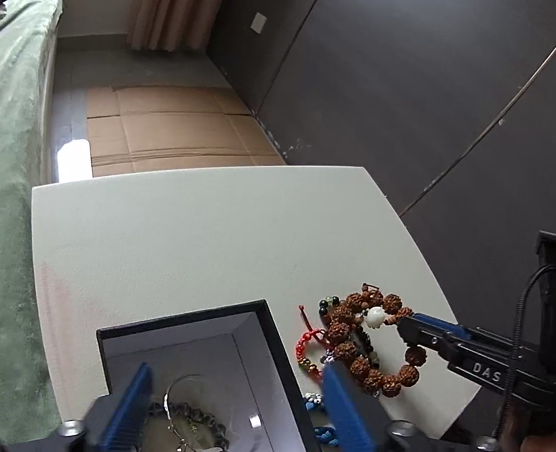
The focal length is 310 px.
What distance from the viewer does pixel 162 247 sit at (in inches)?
9.71

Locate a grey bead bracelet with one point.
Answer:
[182,444]

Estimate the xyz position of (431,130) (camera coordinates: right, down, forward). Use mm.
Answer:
(393, -256, 707)

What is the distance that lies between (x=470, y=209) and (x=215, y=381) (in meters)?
0.697

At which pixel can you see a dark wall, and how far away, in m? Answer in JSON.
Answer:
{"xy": [436, 59], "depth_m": 0.647}

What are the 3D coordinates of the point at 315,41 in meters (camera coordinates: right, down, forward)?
(0.152, -0.657, 0.965)

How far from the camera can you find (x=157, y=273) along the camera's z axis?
23.1 centimetres

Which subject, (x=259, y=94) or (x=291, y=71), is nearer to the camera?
(x=291, y=71)

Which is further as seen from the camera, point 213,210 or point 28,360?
point 213,210

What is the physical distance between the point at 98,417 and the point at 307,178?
35.9 centimetres

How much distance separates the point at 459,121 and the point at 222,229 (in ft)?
2.175

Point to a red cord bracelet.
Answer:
(305, 340)

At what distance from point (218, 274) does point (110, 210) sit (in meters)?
0.111

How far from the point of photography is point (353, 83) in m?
0.878

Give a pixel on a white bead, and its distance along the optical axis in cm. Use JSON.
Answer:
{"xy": [374, 317], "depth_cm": 25.4}

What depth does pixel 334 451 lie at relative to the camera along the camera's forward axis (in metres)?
0.199

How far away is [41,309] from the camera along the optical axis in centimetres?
16.8

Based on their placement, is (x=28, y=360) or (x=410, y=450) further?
(x=28, y=360)

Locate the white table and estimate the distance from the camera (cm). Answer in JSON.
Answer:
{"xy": [182, 236], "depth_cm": 26.2}

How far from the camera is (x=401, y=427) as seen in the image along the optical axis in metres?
0.069

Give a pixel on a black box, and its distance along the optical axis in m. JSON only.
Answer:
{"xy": [286, 378], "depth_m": 0.172}

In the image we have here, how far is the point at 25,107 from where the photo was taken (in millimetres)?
292

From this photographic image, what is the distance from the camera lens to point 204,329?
0.189m
